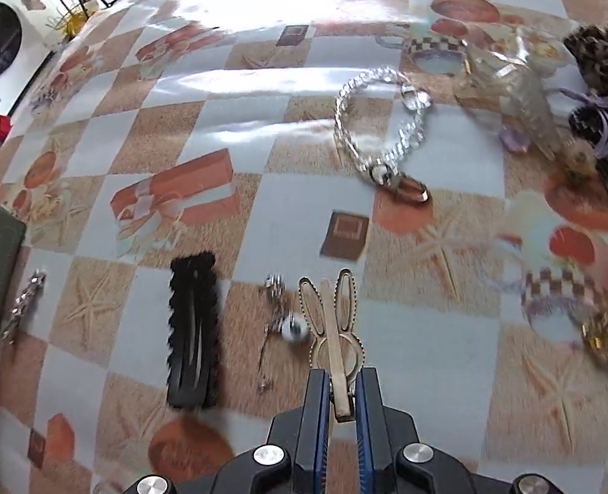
[request] Along the viewing direction, how far away is the flat gold rabbit-eared hair clip at pixel (332, 319)? A rough figure will do. Answer in a sentence.
[reply] Judging by eye, the flat gold rabbit-eared hair clip at pixel (332, 319) is 132 mm from the camera.
[request] Which is the far one, the point at (72, 437) or the checked tablecloth at pixel (239, 112)? Answer in a sentence.
[reply] Between the point at (72, 437) and the checked tablecloth at pixel (239, 112), the greater distance from the camera belongs to the checked tablecloth at pixel (239, 112).
[request] depth of the point at (559, 201)
A rough figure will do. Answer in a sentence.
[reply] In this image, the depth of the point at (559, 201) is roughly 165 mm.
[request] Range to the point at (385, 226)? A rough figure will do. Answer in a sentence.
[reply] The point at (385, 226) lies at roughly 183 mm from the camera.
[request] The point at (492, 392) — depth? A rough figure will do. Answer in a sentence.
[reply] The image puts the point at (492, 392) at a depth of 140 mm.
[request] distance camera the point at (239, 355)
A rough figure will do. Answer in a sentence.
[reply] The range from the camera to the point at (239, 355) is 175 mm.
[request] From this vantage point, how far off is the point at (372, 356)? A rough figure will do. Answer in a sentence.
[reply] The depth of the point at (372, 356) is 160 mm.
